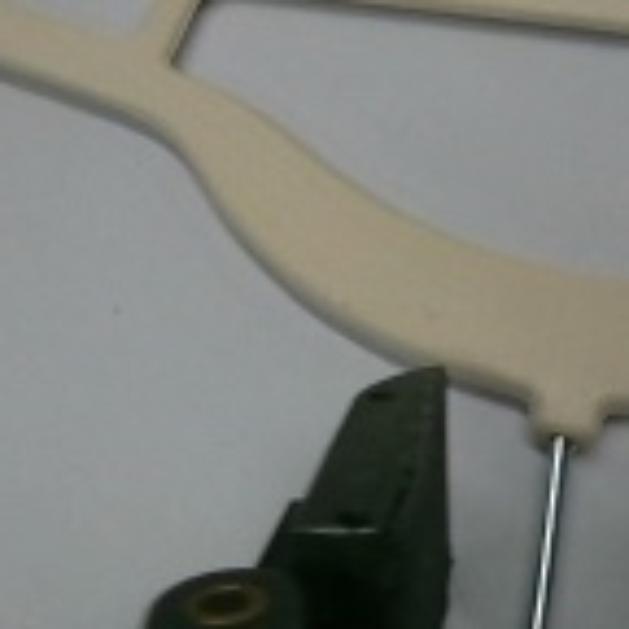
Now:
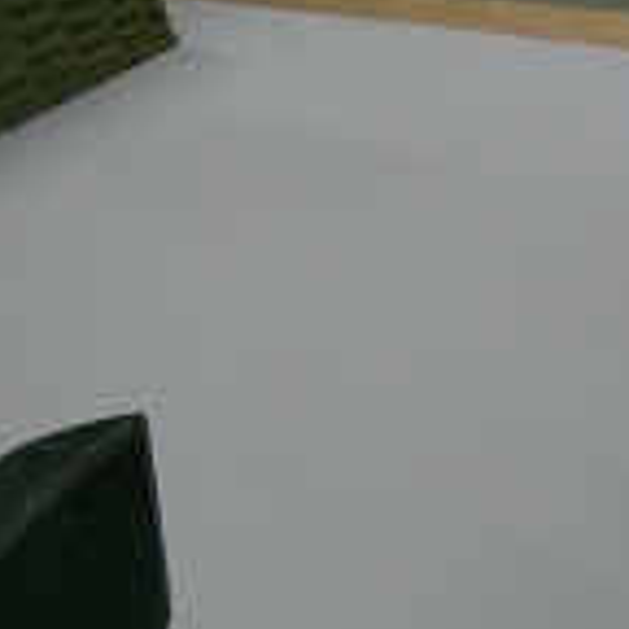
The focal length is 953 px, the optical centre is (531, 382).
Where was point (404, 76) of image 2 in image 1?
out of view
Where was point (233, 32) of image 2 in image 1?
out of view
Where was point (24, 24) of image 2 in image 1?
out of view
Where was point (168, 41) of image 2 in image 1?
out of view
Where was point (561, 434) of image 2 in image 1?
out of view
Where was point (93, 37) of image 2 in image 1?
out of view
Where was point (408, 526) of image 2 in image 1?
out of view
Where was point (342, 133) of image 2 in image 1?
out of view
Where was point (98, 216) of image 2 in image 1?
out of view
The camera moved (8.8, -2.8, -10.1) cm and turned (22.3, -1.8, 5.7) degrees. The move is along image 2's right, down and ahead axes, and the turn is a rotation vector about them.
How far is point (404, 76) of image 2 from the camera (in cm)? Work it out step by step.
In image 1: out of view, so can't triangulate
Depth: about 47.2 cm
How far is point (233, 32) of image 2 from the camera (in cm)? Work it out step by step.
In image 1: out of view, so can't triangulate
Depth: about 54.9 cm
